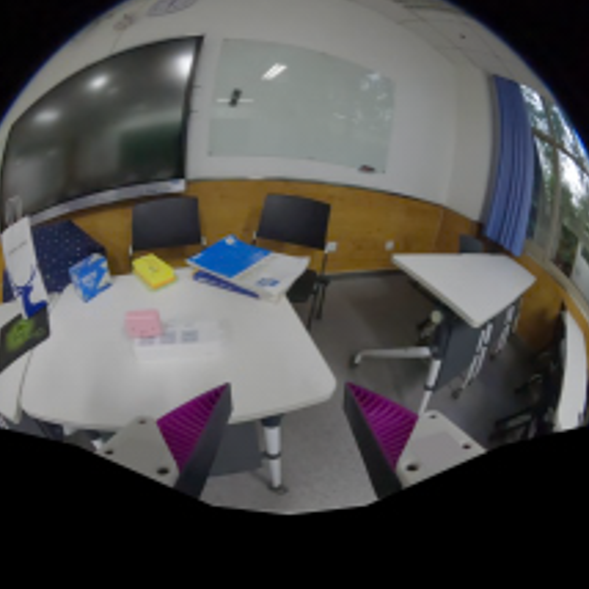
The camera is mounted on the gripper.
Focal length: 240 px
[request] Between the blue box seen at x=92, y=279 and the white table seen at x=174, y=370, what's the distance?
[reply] roughly 40 centimetres
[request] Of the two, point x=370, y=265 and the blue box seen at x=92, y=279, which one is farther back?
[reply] point x=370, y=265
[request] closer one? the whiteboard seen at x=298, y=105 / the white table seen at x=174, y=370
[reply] the white table
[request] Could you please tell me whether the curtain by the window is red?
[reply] No, the curtain by the window is blue.
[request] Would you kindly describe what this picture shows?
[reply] A gripper's two jaws reach into a room with white tables, dark chairs, a wall-mounted screen and board, and a table holding books and small colourful items.
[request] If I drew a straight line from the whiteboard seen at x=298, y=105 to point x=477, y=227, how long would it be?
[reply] roughly 234 centimetres
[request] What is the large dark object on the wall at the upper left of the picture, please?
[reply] A large dark screen
